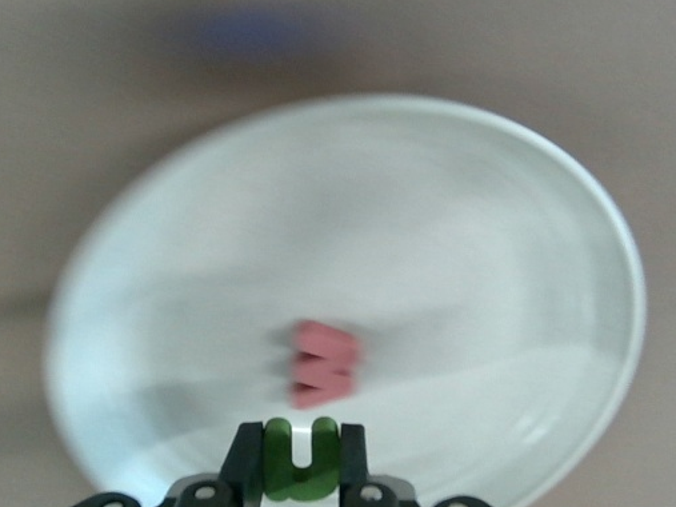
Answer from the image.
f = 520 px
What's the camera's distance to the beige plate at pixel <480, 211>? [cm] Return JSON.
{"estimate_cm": 17.2}
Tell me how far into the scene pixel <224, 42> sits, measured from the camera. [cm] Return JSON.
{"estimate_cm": 14.6}
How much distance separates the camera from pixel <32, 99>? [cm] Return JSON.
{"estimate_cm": 14.6}
